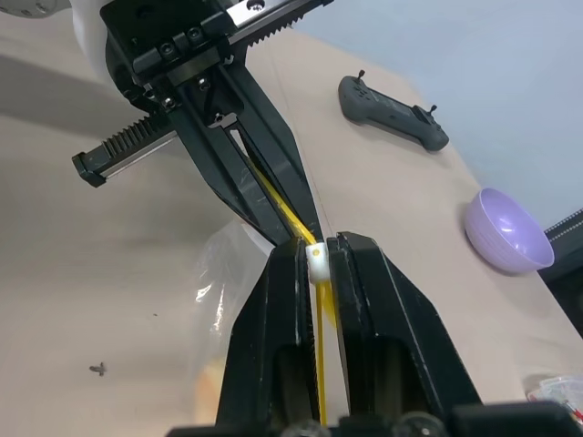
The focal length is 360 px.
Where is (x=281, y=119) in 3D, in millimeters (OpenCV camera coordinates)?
(-2, -34, 127)

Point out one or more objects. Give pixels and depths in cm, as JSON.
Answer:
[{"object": "small white slider", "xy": [316, 260], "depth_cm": 9.1}, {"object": "yellow seal strip", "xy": [293, 222], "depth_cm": 11.6}]

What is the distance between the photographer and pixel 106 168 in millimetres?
147

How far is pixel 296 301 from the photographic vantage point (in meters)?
0.068

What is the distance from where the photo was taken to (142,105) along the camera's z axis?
144mm

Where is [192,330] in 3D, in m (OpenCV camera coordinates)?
(-0.061, 0.074, 0.235)

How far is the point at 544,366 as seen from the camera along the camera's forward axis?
42.0 centimetres

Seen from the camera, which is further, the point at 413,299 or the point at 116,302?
the point at 116,302

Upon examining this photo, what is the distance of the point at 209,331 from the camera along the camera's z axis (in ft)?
0.788

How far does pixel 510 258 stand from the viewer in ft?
1.417

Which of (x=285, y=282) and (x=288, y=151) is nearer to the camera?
(x=285, y=282)

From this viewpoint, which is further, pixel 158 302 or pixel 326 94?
pixel 326 94

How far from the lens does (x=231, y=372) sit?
6.1cm

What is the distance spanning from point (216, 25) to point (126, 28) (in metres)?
0.029

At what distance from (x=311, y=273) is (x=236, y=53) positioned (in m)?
0.085

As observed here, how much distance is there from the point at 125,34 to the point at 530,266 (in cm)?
49.4

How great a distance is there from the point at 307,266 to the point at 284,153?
5.3 centimetres

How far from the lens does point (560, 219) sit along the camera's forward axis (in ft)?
2.147
